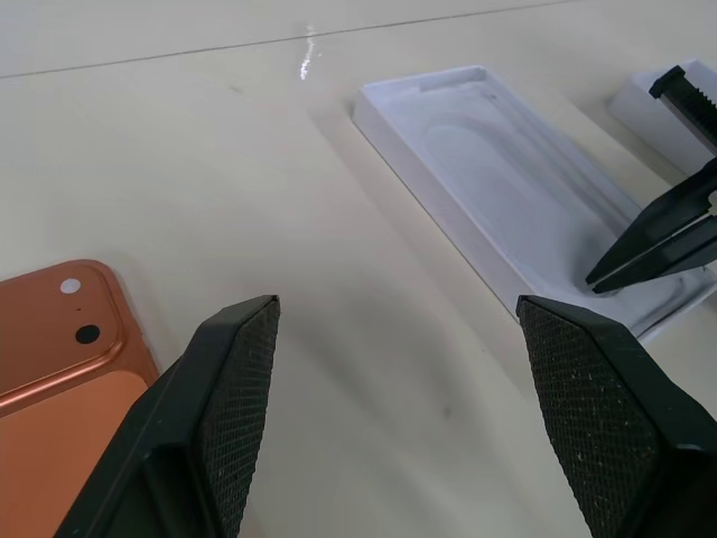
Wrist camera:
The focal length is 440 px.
- Give the depth of point column 128, row 253 relative to the camera. Tell me briefly.
- Somewhere near 17.5 cm.
- need distance point column 128, row 253 to point column 364, row 418
Tell me briefly.
- About 11.3 cm, straight-line.
- Okay, how far behind point column 257, row 315 does point column 484, row 96 sit? Tell me briefly.
- by 20.1 cm
- For this image, determine the depth of point column 364, row 418. Tell me briefly.
- Point column 364, row 418 sits about 15.2 cm away.
- Along the viewing direction, how far away is point column 400, row 506? Tell me briefly.
- Looks like 13.6 cm.
- How long would a straight line from point column 400, row 506 to point column 314, row 110 be? Tell me briefly.
- It's about 20.3 cm.
- What's the distance from my viewpoint to point column 314, row 110? Tell me briefly.
- 24.9 cm or so.
- Report the depth value at point column 500, row 202. Tell me briefly.
- The camera is 23.2 cm from point column 500, row 202.
